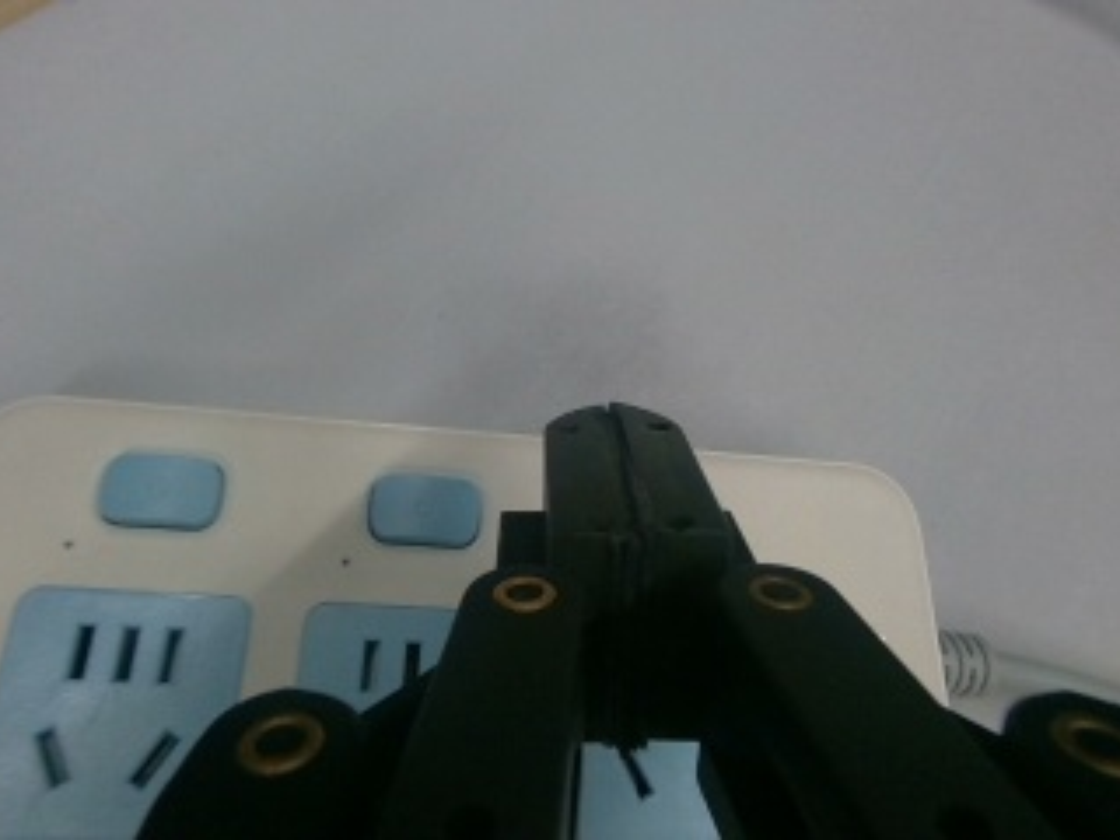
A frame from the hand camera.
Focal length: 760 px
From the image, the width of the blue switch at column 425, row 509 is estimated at 1.2 cm.
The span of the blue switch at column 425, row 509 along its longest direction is 1.8 cm.
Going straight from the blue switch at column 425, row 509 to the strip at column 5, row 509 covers 6.5 cm.
